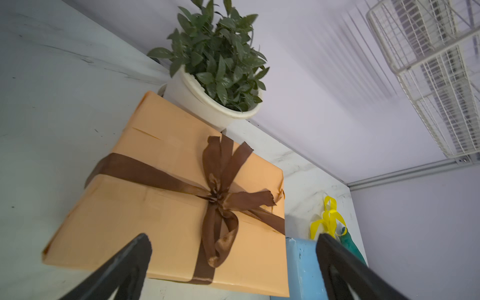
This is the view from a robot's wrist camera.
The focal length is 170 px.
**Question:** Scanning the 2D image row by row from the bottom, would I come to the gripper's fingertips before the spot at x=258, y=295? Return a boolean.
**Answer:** False.

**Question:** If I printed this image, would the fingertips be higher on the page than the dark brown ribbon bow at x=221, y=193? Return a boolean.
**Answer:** False.

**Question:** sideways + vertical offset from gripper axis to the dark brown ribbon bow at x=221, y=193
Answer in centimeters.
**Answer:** It's 2 cm to the left and 4 cm down.

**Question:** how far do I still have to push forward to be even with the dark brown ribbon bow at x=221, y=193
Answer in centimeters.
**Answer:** Still 8 cm.

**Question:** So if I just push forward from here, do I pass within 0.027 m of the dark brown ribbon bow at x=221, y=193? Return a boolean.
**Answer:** false

